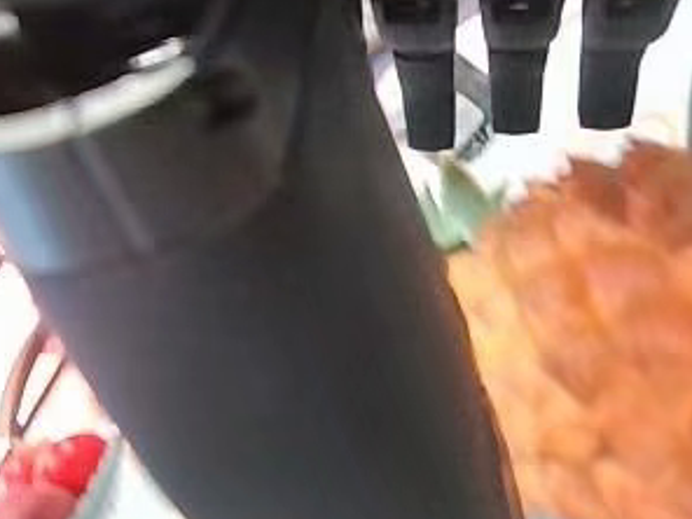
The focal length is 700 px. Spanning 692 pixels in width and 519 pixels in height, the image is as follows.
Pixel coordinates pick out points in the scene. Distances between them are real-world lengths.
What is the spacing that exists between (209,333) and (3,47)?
1.05 inches

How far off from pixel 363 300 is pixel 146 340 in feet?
0.059

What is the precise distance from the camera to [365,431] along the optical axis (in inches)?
2.74

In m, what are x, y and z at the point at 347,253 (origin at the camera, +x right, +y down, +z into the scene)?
(0.000, -0.001, 0.061)

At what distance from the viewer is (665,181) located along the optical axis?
116 mm

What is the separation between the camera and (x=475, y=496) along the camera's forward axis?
0.276ft

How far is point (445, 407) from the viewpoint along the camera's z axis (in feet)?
0.251

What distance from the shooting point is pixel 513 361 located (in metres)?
0.134

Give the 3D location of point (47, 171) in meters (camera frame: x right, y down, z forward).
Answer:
(-0.020, -0.006, 0.051)

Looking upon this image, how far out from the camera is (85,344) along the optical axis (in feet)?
0.202

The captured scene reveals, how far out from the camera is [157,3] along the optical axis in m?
0.055

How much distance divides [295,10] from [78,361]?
3.4 centimetres

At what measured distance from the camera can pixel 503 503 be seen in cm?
9.2

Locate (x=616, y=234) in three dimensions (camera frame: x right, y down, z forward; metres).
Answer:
(0.046, -0.004, 0.116)

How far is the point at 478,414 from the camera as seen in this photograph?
0.278 feet

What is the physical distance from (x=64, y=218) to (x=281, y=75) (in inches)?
0.73
